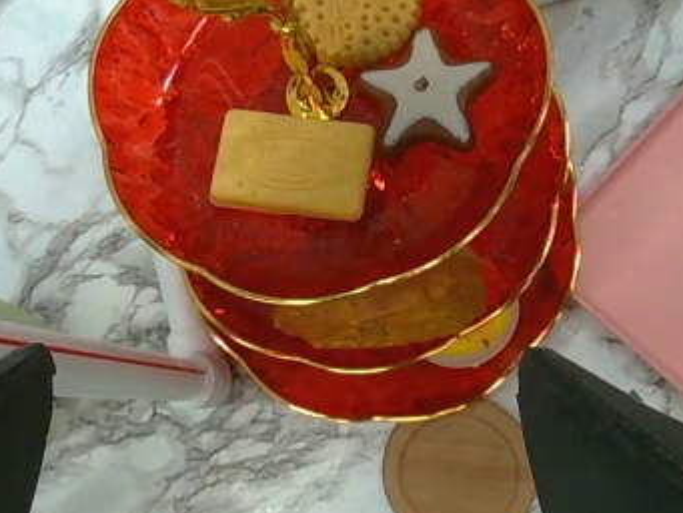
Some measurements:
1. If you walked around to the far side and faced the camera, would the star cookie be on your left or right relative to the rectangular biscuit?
Left
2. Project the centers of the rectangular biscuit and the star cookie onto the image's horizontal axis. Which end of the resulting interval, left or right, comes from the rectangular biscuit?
Left
